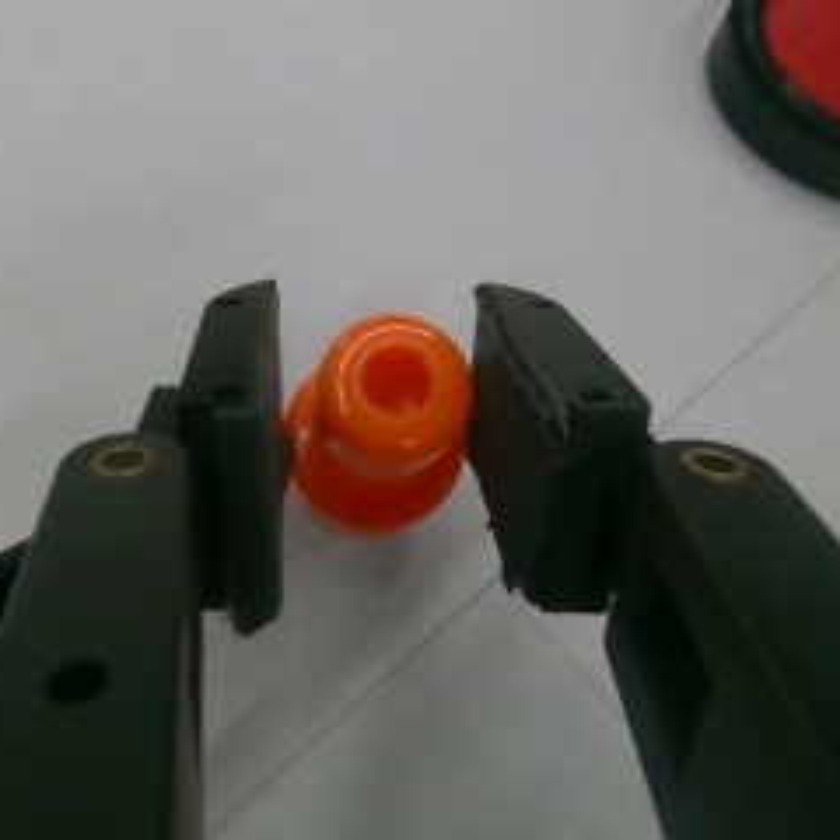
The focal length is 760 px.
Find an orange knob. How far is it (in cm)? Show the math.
Location: (379, 407)
Edges: (379, 316), (379, 533)
Size in pixels = 533 - 316 = 217 px
Actual size ≈ 3.0 cm
Distance from the camera = focal length · actual size / size in pixels = 760 · 3.0 / 217 = 10.5 cm
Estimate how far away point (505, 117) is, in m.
0.167
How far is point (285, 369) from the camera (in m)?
0.138
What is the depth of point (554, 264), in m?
0.152
